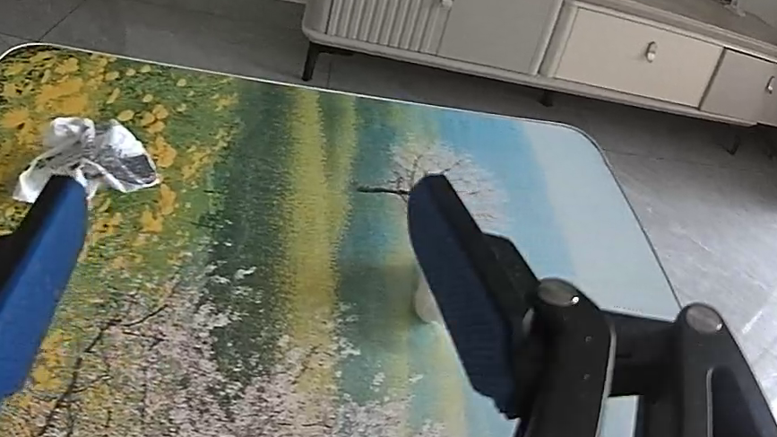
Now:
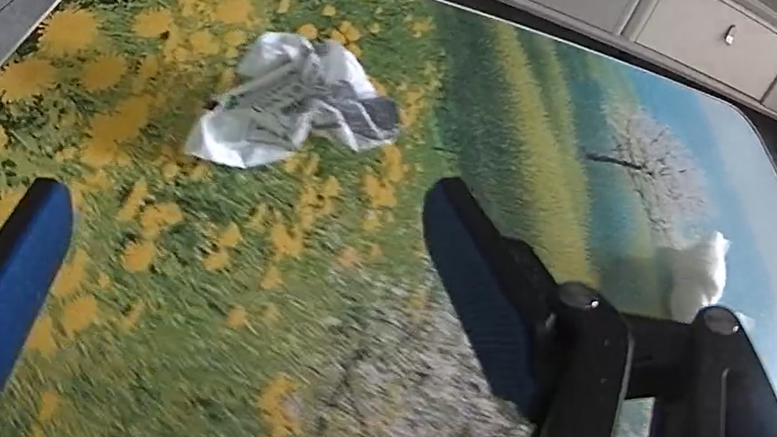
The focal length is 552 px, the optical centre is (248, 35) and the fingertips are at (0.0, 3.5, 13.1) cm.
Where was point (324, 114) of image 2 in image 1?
[90, 168]
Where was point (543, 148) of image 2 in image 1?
[311, 186]
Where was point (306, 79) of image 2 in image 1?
[80, 146]
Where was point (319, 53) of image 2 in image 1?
[98, 128]
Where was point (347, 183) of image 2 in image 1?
[128, 216]
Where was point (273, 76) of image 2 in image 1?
[65, 146]
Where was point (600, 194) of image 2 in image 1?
[361, 218]
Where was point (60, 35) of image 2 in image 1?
out of view
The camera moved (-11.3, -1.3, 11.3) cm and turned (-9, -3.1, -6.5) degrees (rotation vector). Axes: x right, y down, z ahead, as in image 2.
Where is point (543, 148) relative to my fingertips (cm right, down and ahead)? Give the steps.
Match in image 1: (311, 186)
Lens distortion: too large to triangulate
Estimated depth ≈ 28.0 cm
Right of the camera ≈ 17.0 cm
Down from the camera ≈ 6.5 cm
From the fingertips = (right, down, depth) - fingertips = (17.0, 6.5, 28.0) - (0.0, 3.5, 13.1) = (17.0, 3.0, 14.9) cm
Between the fingers? no
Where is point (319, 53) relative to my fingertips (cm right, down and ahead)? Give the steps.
Match in image 1: (98, 128)
Lens distortion: small
Without the rotation = (98, 128) rotated by (9, 3.1, 6.5) degrees = (127, 25)
Parallax in x = 127 - 319 = -192 px
Pixels from centre = 127 - 248 = -121 px
Depth = (focal length × move right - pixels from centre × move ahead) / parallax = (552 × (-11.3) - (-121) × 11.3) / (-192) = (-6237.6 - (-1367.3)) / (-192) = -4870.3 / (-192) = 25.4 cm
Right of the camera = (x - centre x) × depth / focal length = (319 - 248) × 25.4 / 552 = 3.3 cm
Down from the camera = (y - centre y) × depth / focal length = (53 - 35) × 25.4 / 552 = 0.8 cm
From the fingertips = (right, down, depth) - fingertips = (3.3, 0.8, 25.4) - (0.0, 3.5, 13.1) = (3.3, -2.7, 12.3) cm
Between the fingers? no
